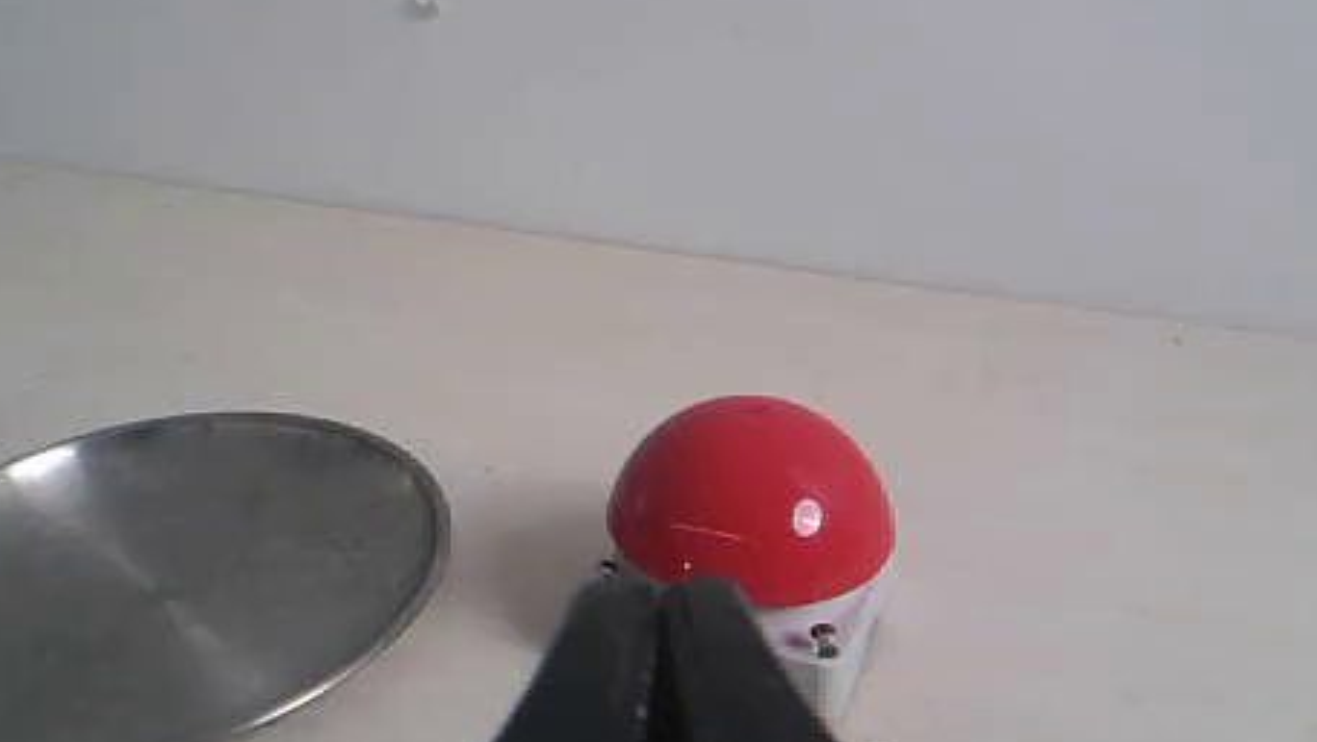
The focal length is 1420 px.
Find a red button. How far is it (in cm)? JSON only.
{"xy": [746, 498], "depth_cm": 42.8}
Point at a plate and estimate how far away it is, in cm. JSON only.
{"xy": [128, 581], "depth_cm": 50.3}
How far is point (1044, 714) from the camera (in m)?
0.436
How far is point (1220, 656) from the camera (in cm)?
46.0
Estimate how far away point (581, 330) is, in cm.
69.1
